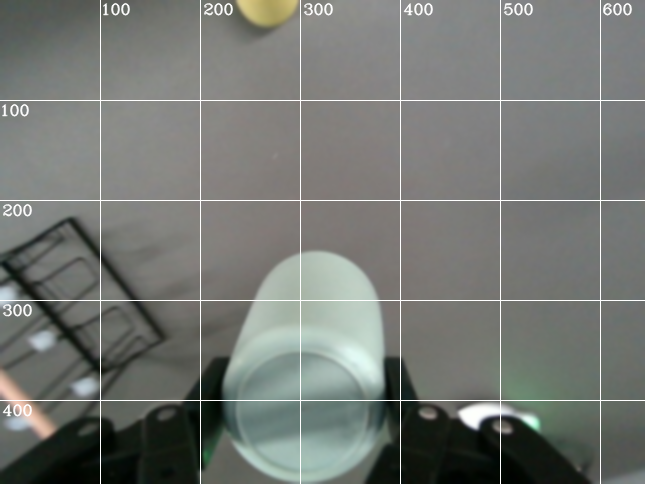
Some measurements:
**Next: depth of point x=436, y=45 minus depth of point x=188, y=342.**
-14.2cm

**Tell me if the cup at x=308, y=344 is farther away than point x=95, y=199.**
no

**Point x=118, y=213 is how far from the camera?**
54.5cm

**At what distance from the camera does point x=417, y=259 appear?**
56.5cm

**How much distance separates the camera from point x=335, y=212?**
54.3cm

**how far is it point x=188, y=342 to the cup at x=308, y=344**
54.7cm

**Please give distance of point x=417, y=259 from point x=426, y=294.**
6.0cm

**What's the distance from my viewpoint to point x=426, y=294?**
58.4cm

